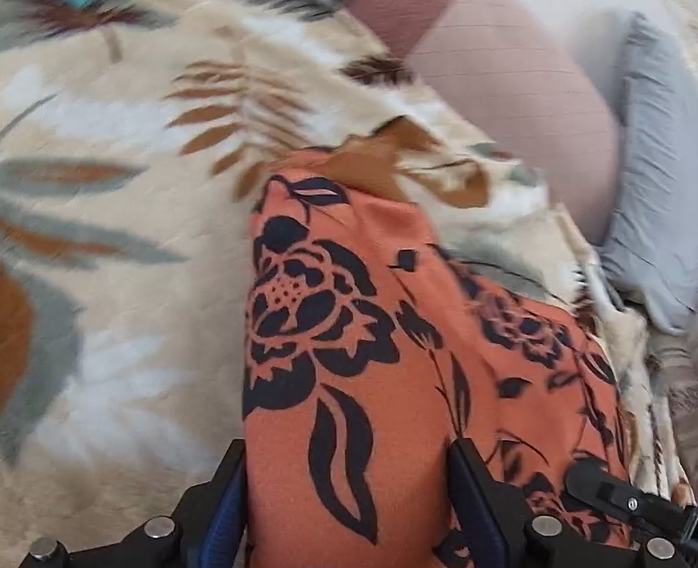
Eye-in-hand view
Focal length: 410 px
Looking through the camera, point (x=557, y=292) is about 16.7 inches away.
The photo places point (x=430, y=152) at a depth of 14.2 inches.
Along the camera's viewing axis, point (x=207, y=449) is 5.0 inches out.
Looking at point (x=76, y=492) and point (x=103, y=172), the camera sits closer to point (x=76, y=492).
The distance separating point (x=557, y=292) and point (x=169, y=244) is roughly 16.1 inches.
